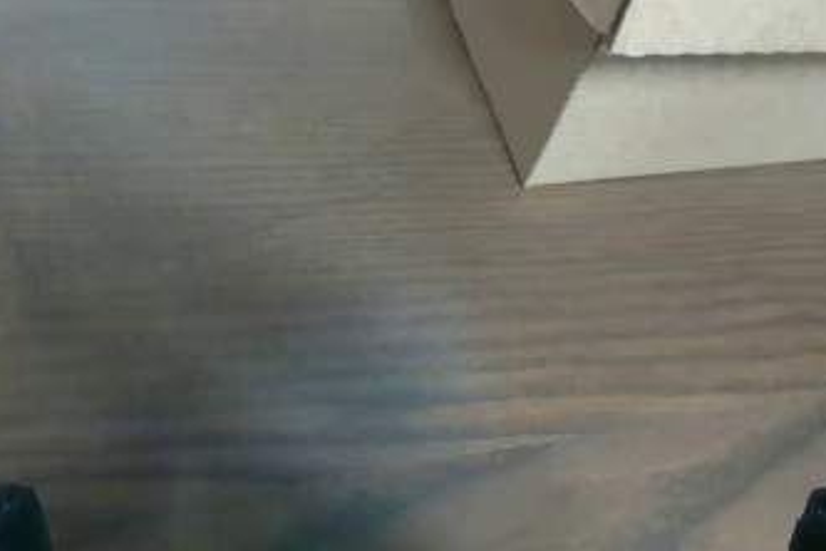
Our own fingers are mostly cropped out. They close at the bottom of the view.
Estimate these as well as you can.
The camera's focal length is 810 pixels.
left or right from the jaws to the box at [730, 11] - Right.
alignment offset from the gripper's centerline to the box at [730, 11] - Right by 3.2 in / up by 1.4 in.
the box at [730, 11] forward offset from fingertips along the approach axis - 5.4 in.
